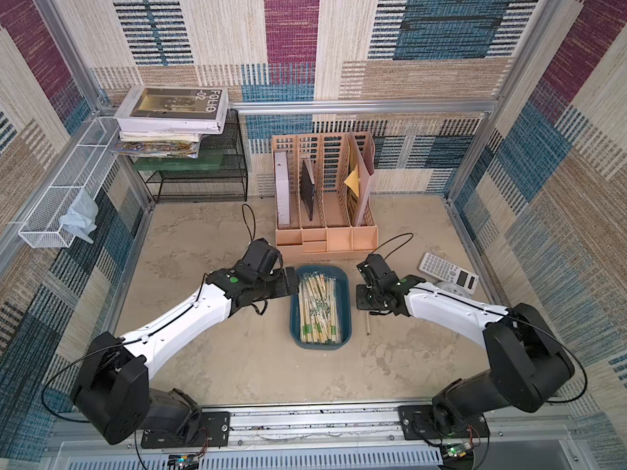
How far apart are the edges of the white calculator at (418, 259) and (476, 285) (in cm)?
18.3
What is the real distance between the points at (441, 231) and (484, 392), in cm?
69.1
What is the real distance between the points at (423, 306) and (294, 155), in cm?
69.9
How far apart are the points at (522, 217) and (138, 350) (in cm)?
101.3
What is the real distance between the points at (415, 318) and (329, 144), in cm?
67.3
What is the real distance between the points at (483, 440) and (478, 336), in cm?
40.4
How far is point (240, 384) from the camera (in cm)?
81.6
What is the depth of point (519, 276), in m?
0.920
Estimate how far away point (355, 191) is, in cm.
92.1
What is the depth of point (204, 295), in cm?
55.6
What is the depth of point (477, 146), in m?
1.079
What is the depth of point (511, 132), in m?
0.936
